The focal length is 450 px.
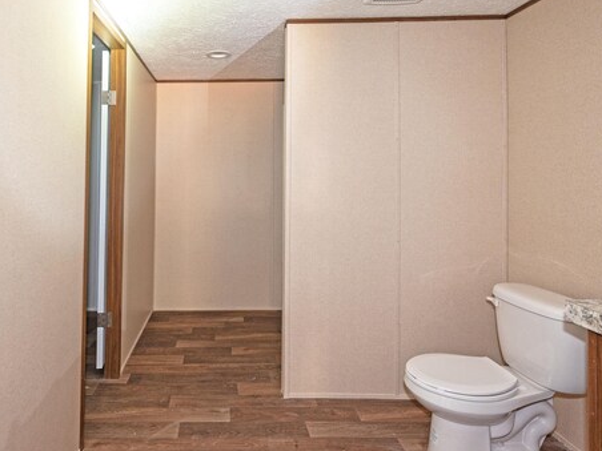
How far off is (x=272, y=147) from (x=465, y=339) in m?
2.73

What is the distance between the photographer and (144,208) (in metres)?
3.88

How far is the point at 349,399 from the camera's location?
265cm

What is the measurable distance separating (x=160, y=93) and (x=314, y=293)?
2856 mm

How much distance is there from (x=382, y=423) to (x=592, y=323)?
158 centimetres

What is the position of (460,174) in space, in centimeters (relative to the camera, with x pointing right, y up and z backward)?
(94, 30, -259)

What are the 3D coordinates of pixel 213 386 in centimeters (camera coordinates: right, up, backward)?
(-55, -102, -284)

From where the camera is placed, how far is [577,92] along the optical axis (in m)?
2.03

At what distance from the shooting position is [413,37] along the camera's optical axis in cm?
259

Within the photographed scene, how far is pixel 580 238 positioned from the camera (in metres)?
2.02

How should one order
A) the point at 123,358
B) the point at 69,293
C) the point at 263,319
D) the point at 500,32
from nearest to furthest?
the point at 69,293, the point at 500,32, the point at 123,358, the point at 263,319

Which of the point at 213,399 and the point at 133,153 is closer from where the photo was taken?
the point at 213,399

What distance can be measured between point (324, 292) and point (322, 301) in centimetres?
6

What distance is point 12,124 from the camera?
143cm

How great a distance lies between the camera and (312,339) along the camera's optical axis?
2.66 metres

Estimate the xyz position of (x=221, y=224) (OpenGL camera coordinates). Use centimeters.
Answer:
(-79, 1, -449)

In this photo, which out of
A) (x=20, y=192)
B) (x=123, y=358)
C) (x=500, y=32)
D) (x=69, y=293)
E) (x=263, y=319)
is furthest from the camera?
(x=263, y=319)

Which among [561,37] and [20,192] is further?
[561,37]

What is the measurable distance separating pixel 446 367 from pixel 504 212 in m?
1.07

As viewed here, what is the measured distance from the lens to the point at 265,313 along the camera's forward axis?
176 inches

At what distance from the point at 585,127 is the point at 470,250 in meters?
0.90

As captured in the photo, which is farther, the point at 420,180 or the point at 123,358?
the point at 123,358

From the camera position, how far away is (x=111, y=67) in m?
2.93
